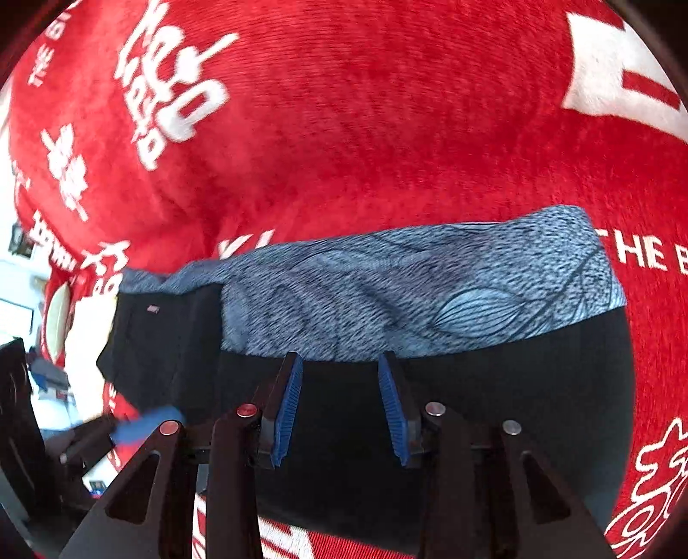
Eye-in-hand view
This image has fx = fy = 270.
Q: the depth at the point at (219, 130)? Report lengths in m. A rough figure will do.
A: ~0.15 m
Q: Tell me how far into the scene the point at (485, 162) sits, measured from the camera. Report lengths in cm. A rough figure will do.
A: ~14 cm
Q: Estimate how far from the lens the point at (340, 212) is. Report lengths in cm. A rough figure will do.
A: ~20 cm
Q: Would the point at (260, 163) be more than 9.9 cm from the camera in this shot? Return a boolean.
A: true
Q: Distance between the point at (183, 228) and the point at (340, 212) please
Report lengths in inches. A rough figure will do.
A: ~9 in
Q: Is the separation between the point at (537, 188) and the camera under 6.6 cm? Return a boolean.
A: false
